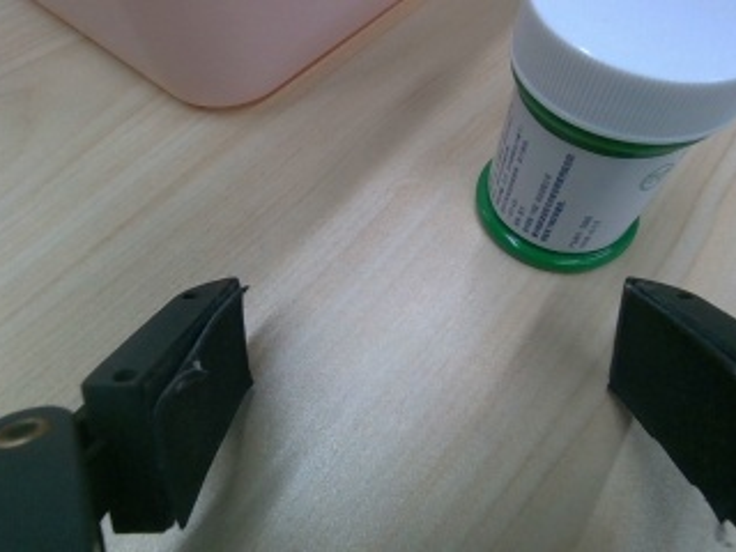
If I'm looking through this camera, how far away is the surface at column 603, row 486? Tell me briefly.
9.3 cm.

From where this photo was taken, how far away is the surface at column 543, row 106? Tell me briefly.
It's 8.3 cm away.

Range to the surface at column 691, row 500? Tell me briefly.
Looks like 9.2 cm.

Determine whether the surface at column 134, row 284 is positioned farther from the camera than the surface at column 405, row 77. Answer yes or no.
no

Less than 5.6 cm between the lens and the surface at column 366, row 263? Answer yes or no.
no

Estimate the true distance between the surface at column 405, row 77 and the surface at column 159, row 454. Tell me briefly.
Just about 12.4 cm.

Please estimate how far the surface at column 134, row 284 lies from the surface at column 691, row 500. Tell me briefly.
It's about 12.4 cm.

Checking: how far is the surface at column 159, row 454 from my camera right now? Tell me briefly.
Roughly 6.2 cm.

